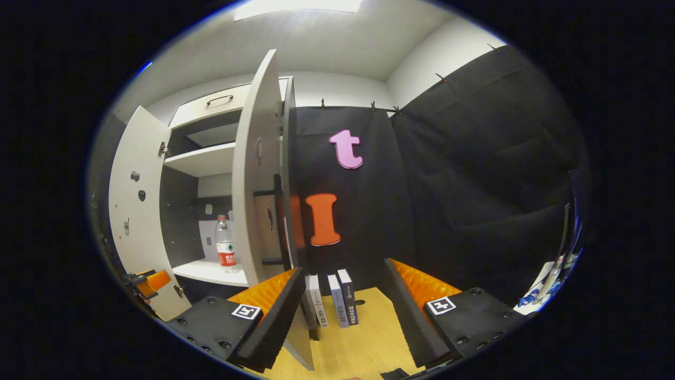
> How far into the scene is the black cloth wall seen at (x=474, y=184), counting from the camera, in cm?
54.1
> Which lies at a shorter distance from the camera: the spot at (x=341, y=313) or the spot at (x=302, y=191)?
spot at (x=341, y=313)
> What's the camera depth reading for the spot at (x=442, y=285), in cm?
8.0
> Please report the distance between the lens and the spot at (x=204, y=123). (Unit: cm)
41.6
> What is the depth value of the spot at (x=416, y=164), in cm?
87.5
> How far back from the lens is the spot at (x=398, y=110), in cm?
99.1
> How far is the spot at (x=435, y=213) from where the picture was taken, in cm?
75.7
